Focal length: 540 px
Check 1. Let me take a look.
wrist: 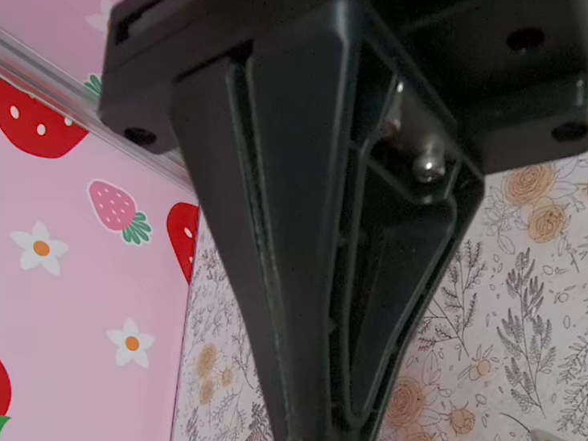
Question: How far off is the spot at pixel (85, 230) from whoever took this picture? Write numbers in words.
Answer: twenty-eight inches

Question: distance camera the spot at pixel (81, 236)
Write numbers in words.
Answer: twenty-eight inches

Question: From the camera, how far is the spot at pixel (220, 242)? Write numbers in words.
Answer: four inches

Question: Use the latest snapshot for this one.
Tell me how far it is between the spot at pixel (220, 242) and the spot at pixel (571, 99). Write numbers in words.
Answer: three inches

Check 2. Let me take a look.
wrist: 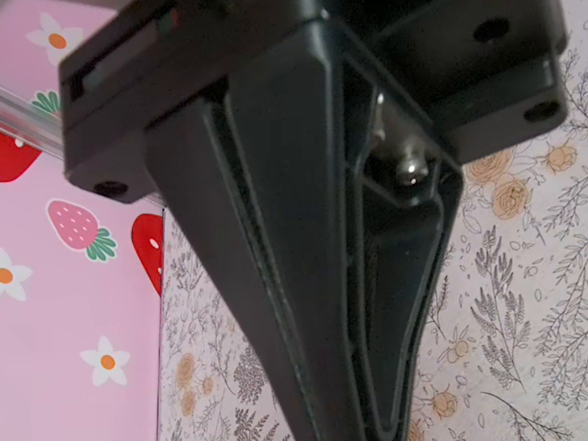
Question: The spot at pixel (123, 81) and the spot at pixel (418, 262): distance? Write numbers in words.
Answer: three inches

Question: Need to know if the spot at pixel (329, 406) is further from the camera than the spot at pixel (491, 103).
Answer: no

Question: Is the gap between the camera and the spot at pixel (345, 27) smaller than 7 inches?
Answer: yes

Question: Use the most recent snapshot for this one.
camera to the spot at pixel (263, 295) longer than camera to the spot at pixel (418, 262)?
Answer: no

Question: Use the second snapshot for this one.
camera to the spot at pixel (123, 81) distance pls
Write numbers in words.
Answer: five inches

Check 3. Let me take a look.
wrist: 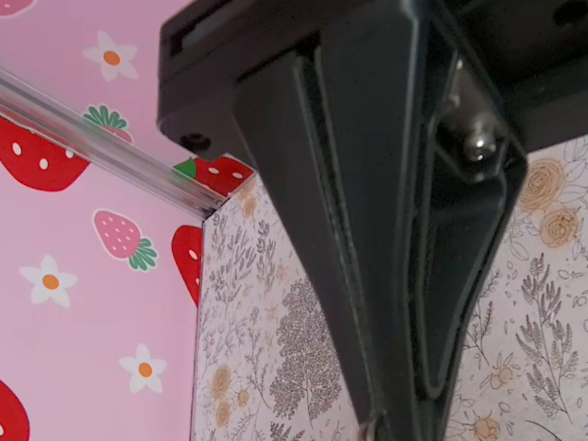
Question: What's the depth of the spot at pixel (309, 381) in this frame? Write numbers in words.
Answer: twenty inches

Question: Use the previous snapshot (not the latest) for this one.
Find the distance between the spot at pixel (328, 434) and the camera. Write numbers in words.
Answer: four inches

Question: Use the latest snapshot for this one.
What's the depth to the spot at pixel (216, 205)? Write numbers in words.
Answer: thirty-five inches

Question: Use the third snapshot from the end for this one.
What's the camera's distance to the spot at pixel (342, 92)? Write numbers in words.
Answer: four inches

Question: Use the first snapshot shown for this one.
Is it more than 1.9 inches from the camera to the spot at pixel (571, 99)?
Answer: yes

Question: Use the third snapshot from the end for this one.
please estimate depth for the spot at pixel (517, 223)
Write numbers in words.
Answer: sixteen inches

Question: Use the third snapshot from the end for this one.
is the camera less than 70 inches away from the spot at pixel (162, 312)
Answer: yes

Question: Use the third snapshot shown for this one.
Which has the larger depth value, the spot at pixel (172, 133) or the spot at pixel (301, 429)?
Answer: the spot at pixel (301, 429)

